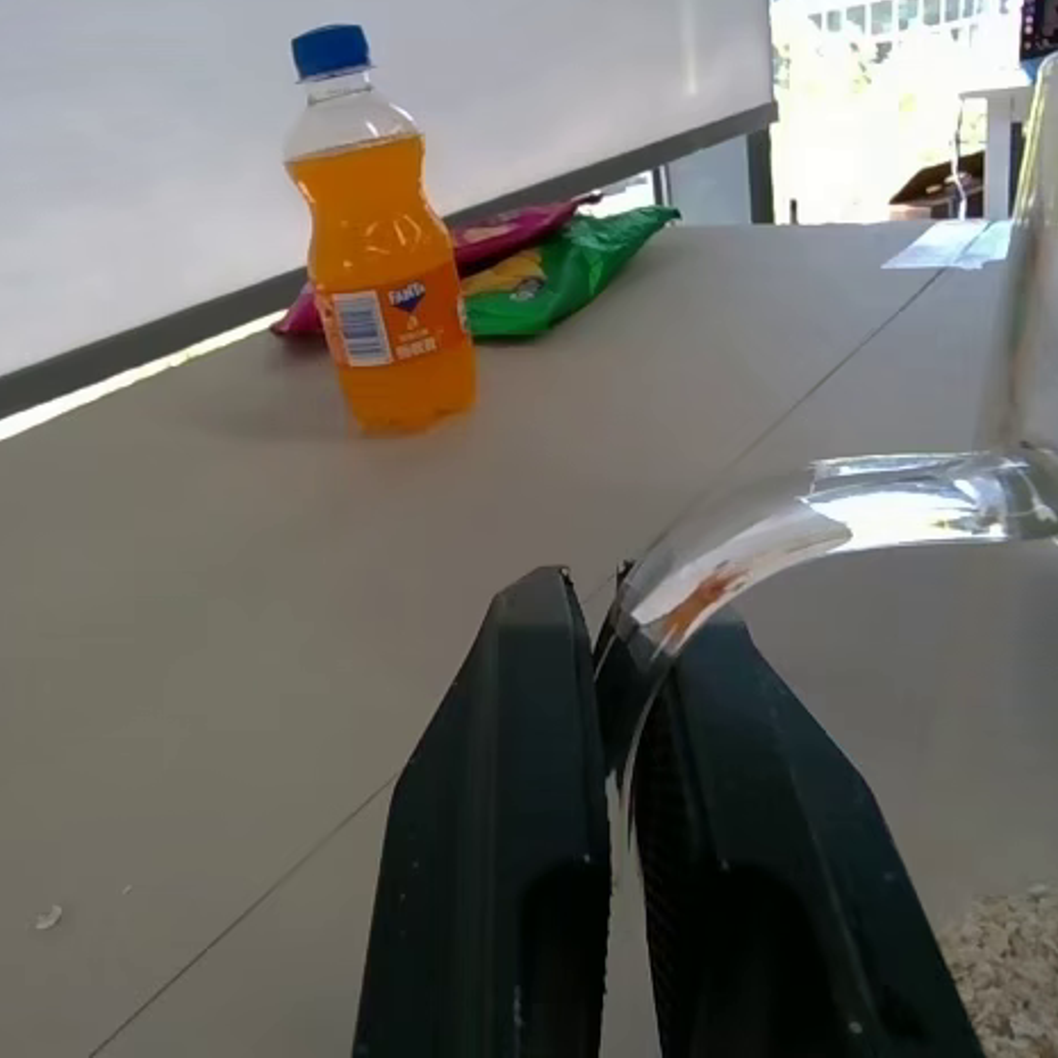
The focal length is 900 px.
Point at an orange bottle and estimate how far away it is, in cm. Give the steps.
Location: (378, 246)
Endpoints: (333, 27), (415, 428)
Size in pixels = sqrt((415 - 333)^2 + (428 - 27)^2) = 409 px
Real size ≈ 16.7 cm
Depth = focal length * real size / size in pixels = 900 * 16.7 / 409 = 36.7 cm
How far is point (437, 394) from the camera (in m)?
0.41
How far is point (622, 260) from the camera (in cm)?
56.7
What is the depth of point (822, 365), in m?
0.39
